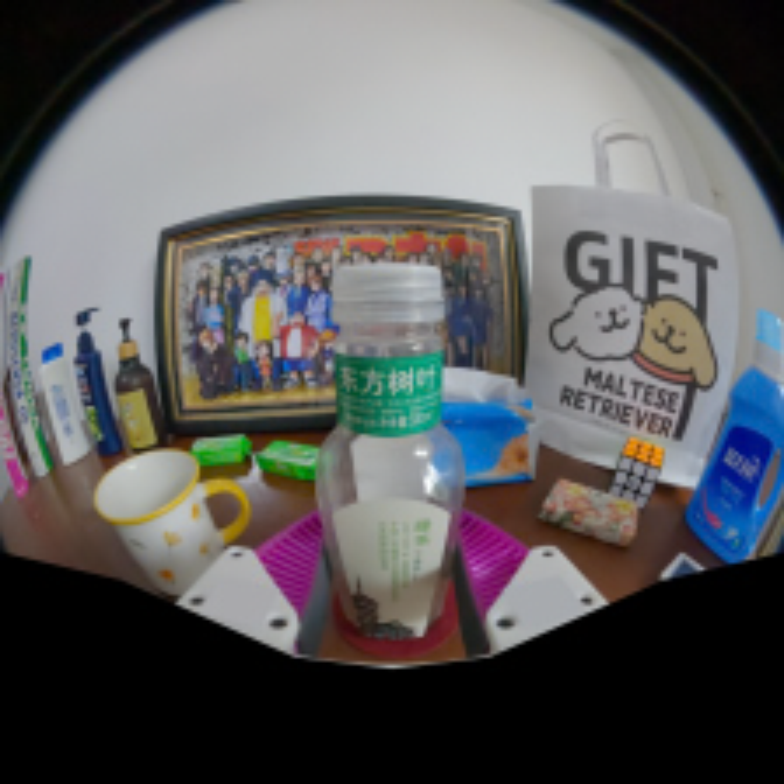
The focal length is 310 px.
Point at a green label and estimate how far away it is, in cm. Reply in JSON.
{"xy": [376, 397], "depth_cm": 9.5}
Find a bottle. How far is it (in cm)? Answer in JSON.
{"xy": [390, 477], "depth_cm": 9.4}
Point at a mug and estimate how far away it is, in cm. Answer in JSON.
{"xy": [152, 498], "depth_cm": 18.2}
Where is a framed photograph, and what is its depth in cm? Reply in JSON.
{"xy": [246, 334], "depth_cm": 40.5}
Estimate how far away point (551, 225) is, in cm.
30.3
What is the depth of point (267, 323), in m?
0.408
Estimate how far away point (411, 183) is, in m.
0.443
